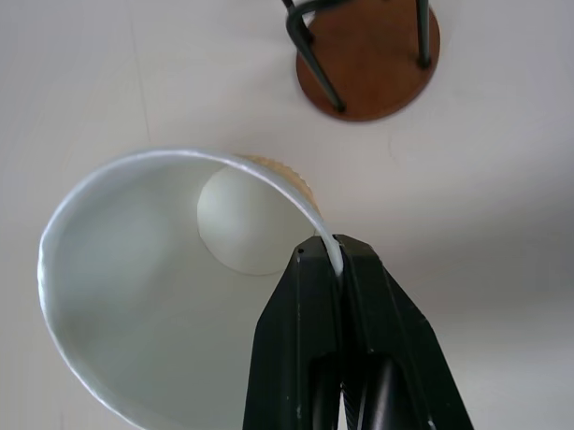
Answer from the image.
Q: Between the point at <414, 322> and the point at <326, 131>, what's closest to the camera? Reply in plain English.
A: Between the point at <414, 322> and the point at <326, 131>, the one more in the foreground is the point at <414, 322>.
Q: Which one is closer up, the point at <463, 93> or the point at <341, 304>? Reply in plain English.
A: Checking the point at <463, 93> against the point at <341, 304>, the one with less depth is the point at <341, 304>.
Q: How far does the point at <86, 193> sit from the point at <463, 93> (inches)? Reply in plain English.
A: Measured point to point, the point at <463, 93> and the point at <86, 193> are 9.4 inches apart.
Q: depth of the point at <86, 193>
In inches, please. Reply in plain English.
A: In this image, the depth of the point at <86, 193> is roughly 3.0 inches.
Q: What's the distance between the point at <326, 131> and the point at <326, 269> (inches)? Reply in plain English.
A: Taking depth into account, the point at <326, 131> and the point at <326, 269> are 8.2 inches apart.
